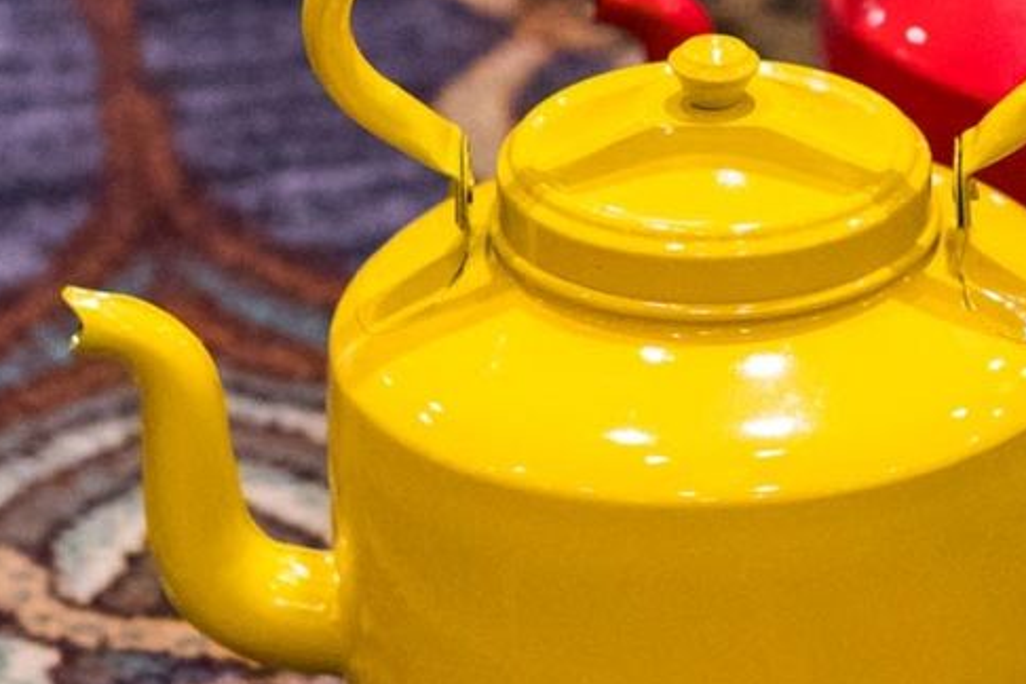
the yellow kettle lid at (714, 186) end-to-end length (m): 0.076
